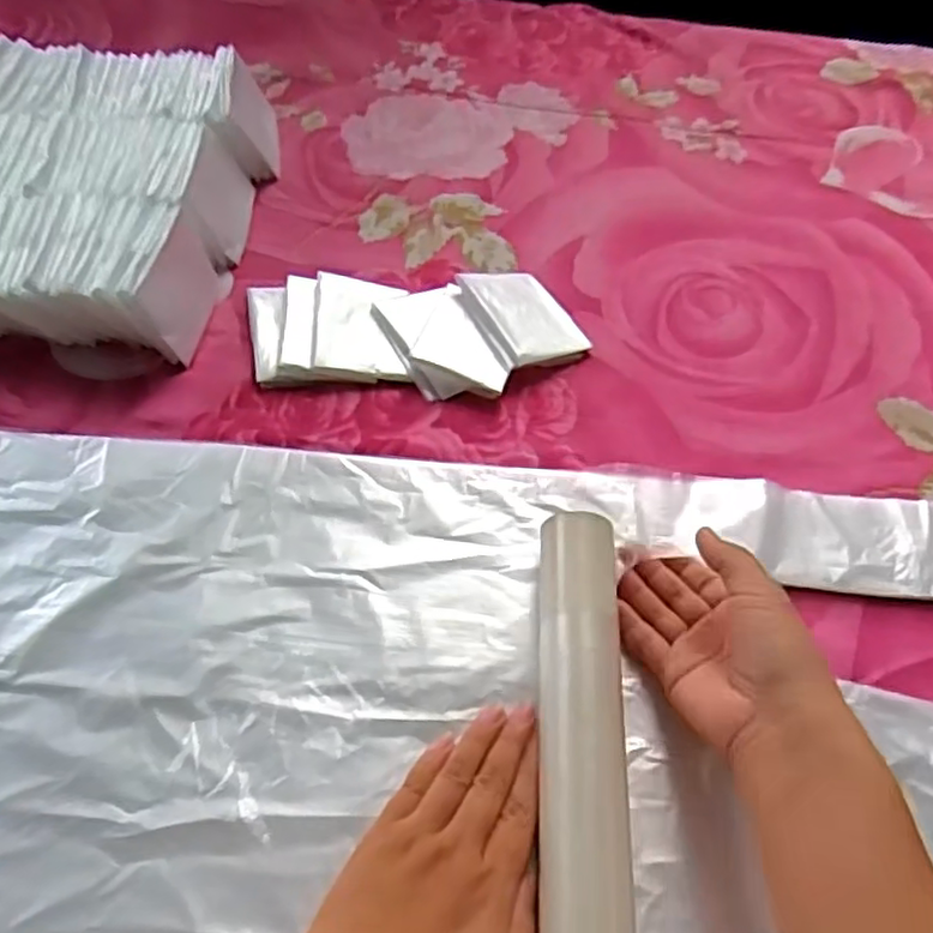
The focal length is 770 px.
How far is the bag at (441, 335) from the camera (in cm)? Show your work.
Opposite edges: (425, 291), (493, 398)
Physical size ≈ 8.5 cm
Size in the image = √((493 - 425)² + (398 - 291)²) = 127 px
Depth = focal length · physical size / size in the image = 770 · 8.5 / 127 = 51.5 cm
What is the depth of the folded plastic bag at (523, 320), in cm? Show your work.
Opposite edges: (457, 275), (591, 348)
Physical size ≈ 10.5 cm
Size in the image = √((591 - 457)² + (348 - 275)²) = 153 px
Depth = focal length · physical size / size in the image = 770 · 10.5 / 153 = 52.8 cm
